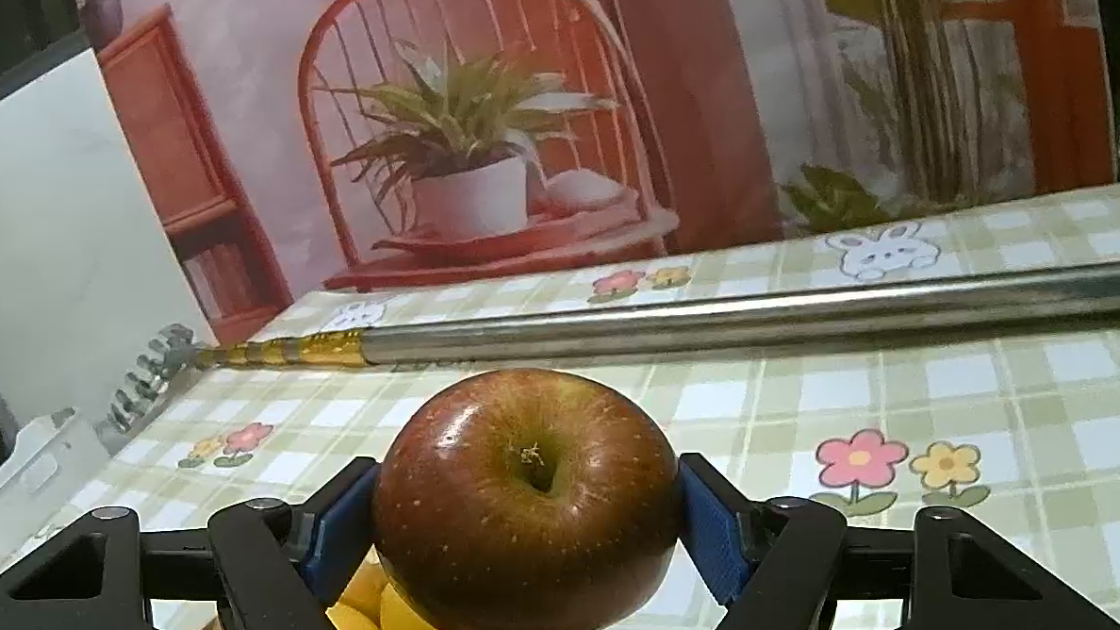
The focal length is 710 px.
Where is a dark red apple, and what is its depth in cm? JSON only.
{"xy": [525, 508], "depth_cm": 11.6}
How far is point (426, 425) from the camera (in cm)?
12.9
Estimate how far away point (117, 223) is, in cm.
133.0
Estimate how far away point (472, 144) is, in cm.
77.7
